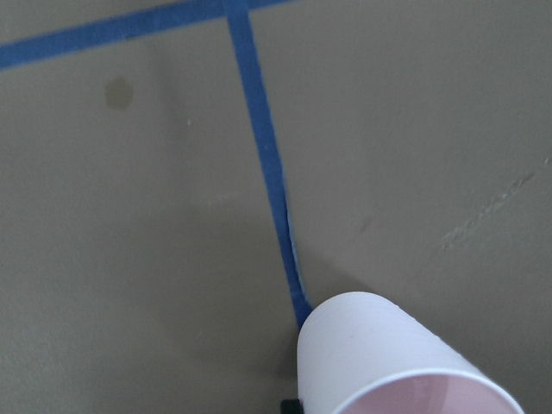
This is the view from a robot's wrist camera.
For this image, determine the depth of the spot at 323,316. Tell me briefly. Around 198 mm.
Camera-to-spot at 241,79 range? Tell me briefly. Estimated at 190 mm.
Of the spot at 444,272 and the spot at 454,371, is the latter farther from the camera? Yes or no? no
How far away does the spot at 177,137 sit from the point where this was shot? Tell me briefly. It's 193 mm away.
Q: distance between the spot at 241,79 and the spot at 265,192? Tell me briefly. 55 mm or so.
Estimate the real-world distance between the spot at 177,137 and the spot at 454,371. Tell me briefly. approx 155 mm
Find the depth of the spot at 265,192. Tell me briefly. It's about 201 mm away.
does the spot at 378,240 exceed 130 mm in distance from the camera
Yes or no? yes
